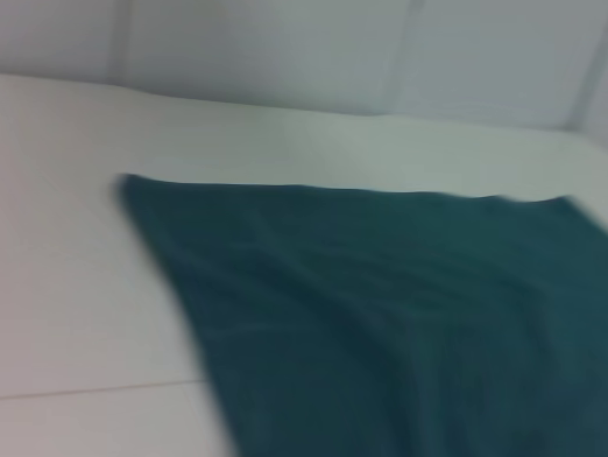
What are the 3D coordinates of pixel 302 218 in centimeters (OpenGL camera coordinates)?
(-0.2, 0.9, -62.8)

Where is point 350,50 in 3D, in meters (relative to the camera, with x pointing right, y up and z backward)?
(0.064, 0.247, -0.985)

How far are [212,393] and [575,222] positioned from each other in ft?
1.674

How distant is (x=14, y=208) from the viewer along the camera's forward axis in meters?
0.543

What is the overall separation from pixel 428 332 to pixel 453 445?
4.48 inches

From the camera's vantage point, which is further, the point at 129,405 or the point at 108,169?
the point at 108,169

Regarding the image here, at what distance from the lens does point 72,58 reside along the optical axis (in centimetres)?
86.6

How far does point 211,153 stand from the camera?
0.745 meters

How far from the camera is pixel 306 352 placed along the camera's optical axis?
441mm

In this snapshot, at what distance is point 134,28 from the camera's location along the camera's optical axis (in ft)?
2.876

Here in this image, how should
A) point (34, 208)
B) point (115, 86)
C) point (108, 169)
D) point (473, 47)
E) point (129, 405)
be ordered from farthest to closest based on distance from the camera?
point (473, 47) > point (115, 86) > point (108, 169) > point (34, 208) > point (129, 405)

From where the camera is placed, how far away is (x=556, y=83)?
113.3cm

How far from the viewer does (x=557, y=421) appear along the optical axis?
1.416 feet

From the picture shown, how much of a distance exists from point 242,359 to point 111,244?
159 millimetres

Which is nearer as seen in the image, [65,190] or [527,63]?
[65,190]

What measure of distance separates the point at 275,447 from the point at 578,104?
98.2 centimetres

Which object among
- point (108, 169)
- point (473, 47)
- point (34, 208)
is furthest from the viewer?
point (473, 47)

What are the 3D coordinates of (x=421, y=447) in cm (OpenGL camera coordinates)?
(6.3, -11.7, -38.1)

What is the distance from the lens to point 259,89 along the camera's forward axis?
966mm

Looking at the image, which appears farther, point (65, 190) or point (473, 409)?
point (65, 190)

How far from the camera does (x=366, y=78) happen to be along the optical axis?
1.014 m

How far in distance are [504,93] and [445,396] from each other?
0.783 meters

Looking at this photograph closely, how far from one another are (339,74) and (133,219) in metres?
0.515
